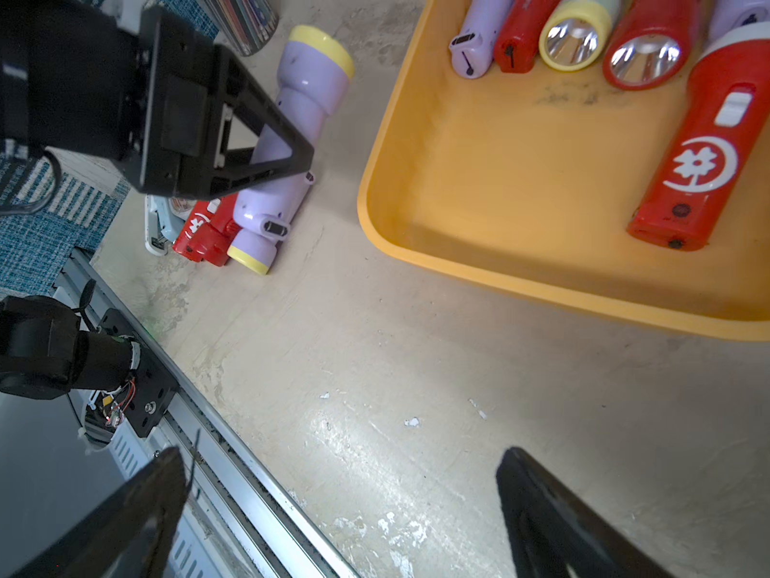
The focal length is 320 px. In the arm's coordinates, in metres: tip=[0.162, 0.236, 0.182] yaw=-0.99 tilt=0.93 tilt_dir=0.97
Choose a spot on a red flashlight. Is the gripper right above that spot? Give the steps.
Red flashlight: at (654, 37)
Going straight down, the gripper lands at: (449, 443)
Offset right in the picture: about 0.166 m
Offset up in the picture: about 0.238 m
Picture right, in the arm's axes = (cos(yaw), sin(yaw)) = (cos(-0.99), sin(-0.99)) = (0.549, -0.836)
Picture up, in the arm's axes = (-sin(yaw), cos(yaw)) = (0.836, 0.549)
Move = offset right * picture right + offset up * picture up = 0.166 * (0.549, -0.836) + 0.238 * (0.836, 0.549) = (0.290, -0.008) m
New position = tip + move = (0.162, 0.236) + (0.290, -0.008) = (0.452, 0.228) m
Distance to move = sqrt(0.290^2 + (-0.008)^2) = 0.290 m
Lined up (within 0.02 m)? 0.290 >= 0.02, so no
